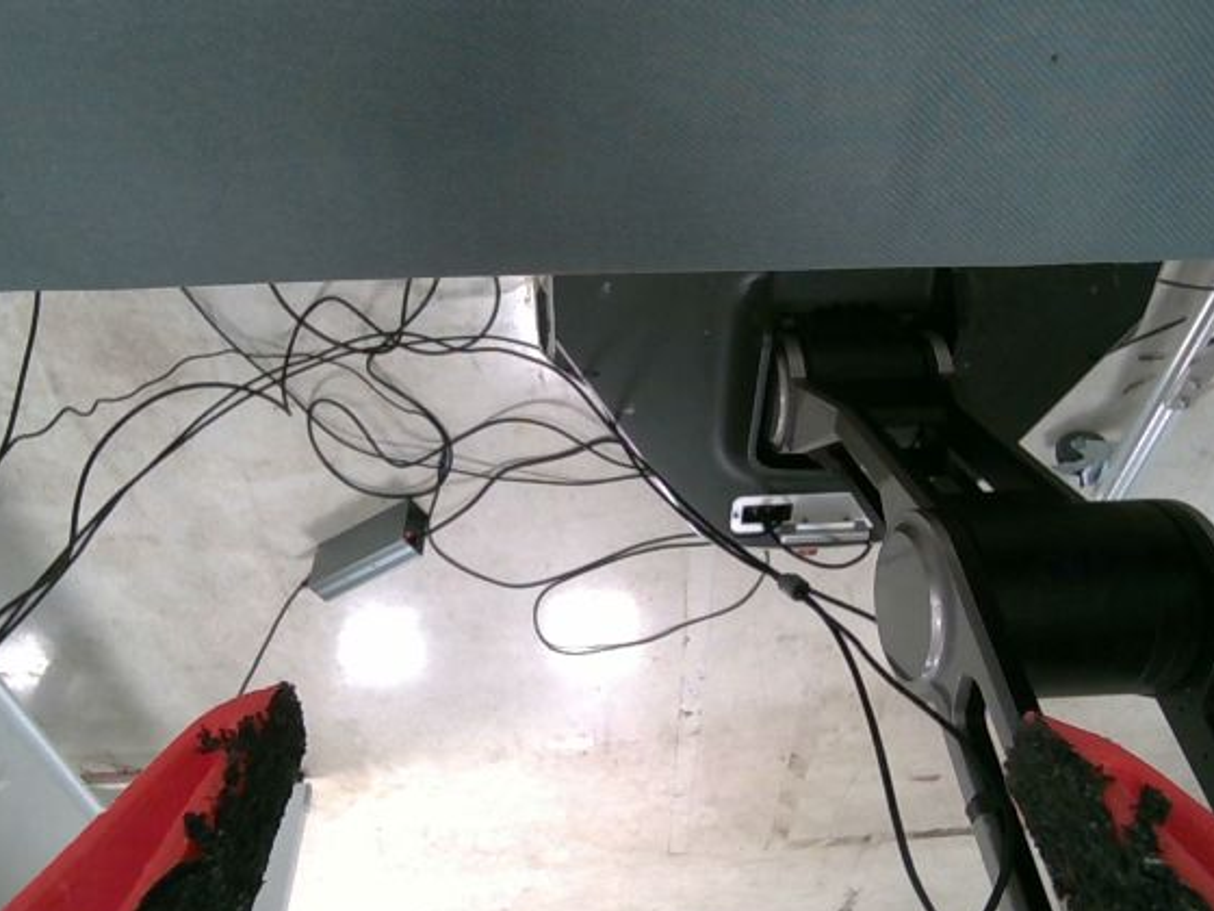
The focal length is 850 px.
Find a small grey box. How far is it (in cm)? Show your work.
Pixel: (367, 554)
Endpoints: (306, 582), (427, 518)
Apparent span = sqrt((427 - 306)**2 + (582 - 518)**2) = 137 px
Real span ~ 22.9 cm
Depth = focal length * real span / apparent span = 850 * 22.9 / 137 = 142.1 cm
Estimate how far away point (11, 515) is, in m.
1.377
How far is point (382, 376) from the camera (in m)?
1.220
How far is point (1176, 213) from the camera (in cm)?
18.5
